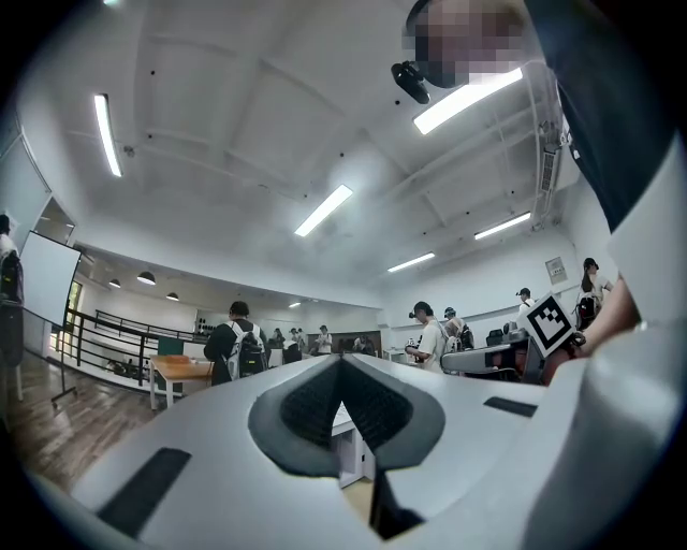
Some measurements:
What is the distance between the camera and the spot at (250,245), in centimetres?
I'd say 327.9 cm.
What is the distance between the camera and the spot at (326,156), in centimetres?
I'd say 221.9 cm.
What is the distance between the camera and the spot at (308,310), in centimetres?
I'd say 752.2 cm.
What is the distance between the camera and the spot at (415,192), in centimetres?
I'd say 260.4 cm.
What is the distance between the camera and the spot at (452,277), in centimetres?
I'd say 446.1 cm.
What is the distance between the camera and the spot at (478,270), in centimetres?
I'd say 392.6 cm.
